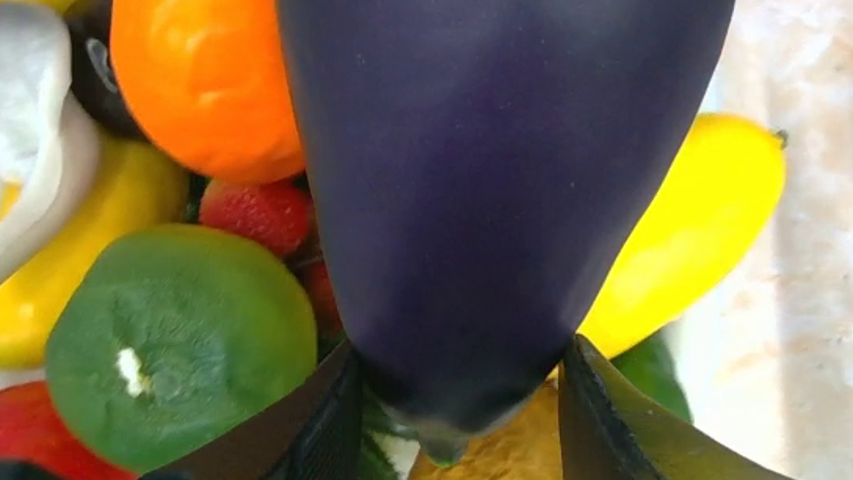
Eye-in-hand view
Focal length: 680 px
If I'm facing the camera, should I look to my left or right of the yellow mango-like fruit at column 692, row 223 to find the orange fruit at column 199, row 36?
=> right
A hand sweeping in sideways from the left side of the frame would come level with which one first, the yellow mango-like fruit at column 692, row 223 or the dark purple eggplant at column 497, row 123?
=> the dark purple eggplant
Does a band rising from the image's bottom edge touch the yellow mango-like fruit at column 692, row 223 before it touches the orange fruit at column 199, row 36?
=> yes
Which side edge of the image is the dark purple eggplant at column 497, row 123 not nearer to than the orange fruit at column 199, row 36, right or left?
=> left
